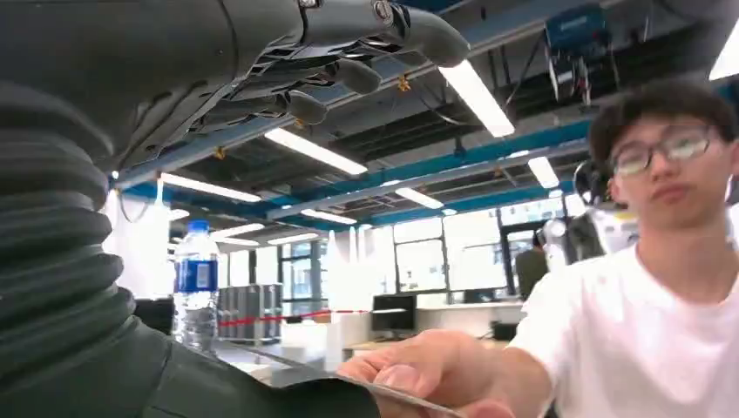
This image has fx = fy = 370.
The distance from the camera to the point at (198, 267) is 549 mm.
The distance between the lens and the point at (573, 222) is 1483 mm.
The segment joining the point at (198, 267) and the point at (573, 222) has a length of 1408 mm.
